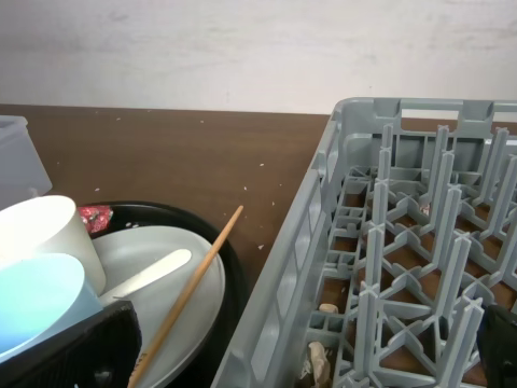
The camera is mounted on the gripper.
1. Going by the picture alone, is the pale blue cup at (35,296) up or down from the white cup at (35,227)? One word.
Down.
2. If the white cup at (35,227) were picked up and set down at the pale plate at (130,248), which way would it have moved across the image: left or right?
Right.
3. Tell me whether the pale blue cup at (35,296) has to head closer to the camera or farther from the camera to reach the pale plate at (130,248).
Farther.
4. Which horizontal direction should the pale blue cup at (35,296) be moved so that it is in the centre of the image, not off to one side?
Right.
